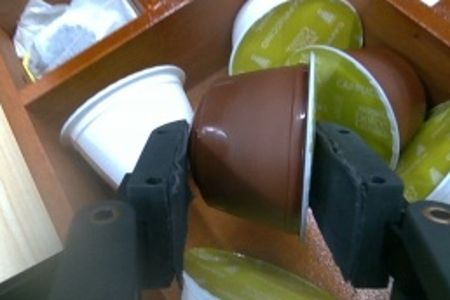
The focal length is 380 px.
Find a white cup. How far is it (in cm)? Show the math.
Position in the image: (142, 102)
Opposite edges: (85, 158), (182, 74)
Apparent size = √((182 - 85)² + (158 - 74)²) = 128 px
True size ≈ 4.6 cm
Distance from the camera = focal length × true size / apparent size = 380 × 4.6 / 128 = 13.7 cm
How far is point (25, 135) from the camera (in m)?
0.124
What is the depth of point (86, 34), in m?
0.155
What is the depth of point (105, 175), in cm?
13.6
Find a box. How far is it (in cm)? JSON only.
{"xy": [178, 34], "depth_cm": 14.6}
